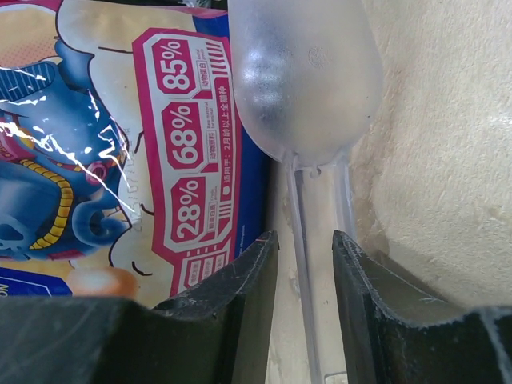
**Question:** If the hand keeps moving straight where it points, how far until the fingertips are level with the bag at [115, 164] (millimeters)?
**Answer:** About 58 millimeters.

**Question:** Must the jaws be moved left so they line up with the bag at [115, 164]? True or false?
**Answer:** True.

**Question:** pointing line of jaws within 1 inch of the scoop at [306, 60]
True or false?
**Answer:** False.

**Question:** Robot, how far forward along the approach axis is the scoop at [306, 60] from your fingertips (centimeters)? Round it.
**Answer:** About 4 centimeters.

